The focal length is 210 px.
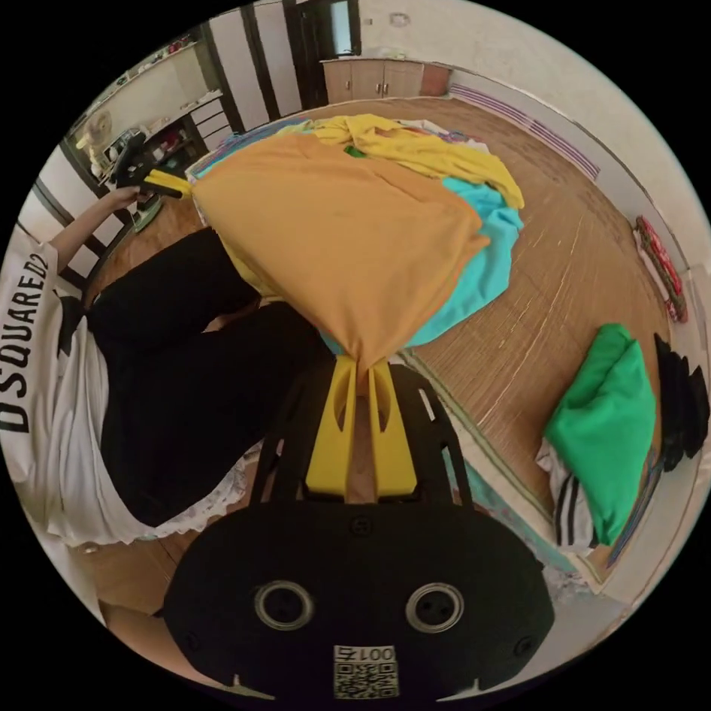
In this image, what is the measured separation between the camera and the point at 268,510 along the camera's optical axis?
0.046 meters

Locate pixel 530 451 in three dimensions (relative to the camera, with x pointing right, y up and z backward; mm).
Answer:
(252, -136, -221)

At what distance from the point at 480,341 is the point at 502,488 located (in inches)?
8.45

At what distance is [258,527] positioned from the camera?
1.62 inches

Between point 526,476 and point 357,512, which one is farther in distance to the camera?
point 526,476

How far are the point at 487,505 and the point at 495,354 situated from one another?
0.247 m

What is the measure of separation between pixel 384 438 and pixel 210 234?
41.2cm

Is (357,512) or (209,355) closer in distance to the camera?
(357,512)

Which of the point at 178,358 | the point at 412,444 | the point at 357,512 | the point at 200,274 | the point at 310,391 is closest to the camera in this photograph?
the point at 357,512

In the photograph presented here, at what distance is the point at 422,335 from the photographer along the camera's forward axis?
0.781 ft

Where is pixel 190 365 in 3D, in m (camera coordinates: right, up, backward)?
(-0.199, -0.011, -0.209)

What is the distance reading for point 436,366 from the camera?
24.7 cm

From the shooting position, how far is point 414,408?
8.3cm

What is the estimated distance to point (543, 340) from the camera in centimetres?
25.5

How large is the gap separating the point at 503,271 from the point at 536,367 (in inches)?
5.90

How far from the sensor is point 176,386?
19.3 cm

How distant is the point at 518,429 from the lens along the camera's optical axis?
22.8 cm

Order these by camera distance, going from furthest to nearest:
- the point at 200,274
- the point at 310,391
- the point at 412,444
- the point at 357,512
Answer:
the point at 200,274 → the point at 310,391 → the point at 412,444 → the point at 357,512

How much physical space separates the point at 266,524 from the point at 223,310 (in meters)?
0.432

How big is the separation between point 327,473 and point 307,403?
0.032 meters

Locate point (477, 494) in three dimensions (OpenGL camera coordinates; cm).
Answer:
(19.0, -21.6, -25.2)

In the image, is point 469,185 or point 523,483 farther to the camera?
point 469,185

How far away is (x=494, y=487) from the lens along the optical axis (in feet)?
0.721
